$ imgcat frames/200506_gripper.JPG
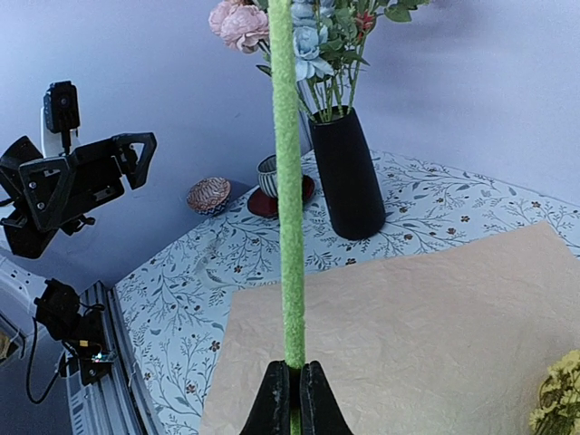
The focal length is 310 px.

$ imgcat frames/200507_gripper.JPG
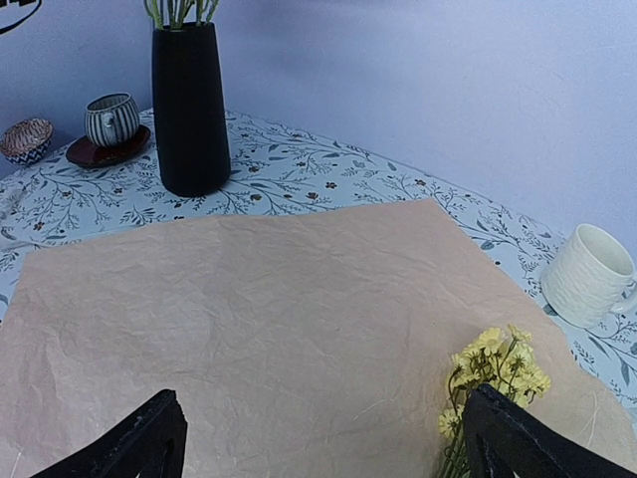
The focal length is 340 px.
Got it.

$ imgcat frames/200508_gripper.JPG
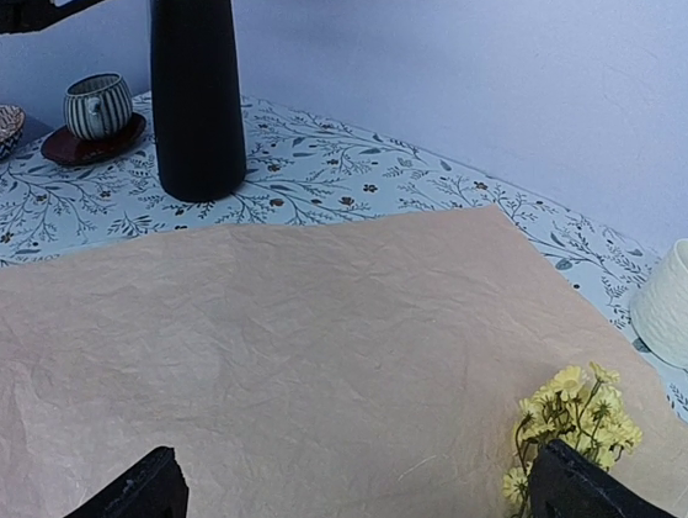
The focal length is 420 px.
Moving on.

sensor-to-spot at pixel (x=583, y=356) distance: 30 cm
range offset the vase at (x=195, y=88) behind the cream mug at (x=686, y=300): 7 cm
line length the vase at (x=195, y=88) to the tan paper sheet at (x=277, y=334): 23 cm
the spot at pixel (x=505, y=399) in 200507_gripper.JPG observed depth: 8 cm
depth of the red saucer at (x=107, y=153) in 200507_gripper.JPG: 48 cm
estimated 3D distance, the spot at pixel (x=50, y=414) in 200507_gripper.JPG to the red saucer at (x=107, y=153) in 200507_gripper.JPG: 43 cm
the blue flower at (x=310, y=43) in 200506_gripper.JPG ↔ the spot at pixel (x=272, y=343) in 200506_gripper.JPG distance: 39 cm
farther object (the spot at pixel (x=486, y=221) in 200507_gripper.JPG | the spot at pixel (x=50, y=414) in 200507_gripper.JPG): the spot at pixel (x=486, y=221) in 200507_gripper.JPG
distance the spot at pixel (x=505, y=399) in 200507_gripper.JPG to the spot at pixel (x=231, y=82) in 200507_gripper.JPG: 70 cm
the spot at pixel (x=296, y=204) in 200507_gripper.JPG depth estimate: 43 cm
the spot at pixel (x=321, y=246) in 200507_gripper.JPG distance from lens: 37 cm
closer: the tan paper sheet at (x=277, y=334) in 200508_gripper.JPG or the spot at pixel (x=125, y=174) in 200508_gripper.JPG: the tan paper sheet at (x=277, y=334) in 200508_gripper.JPG
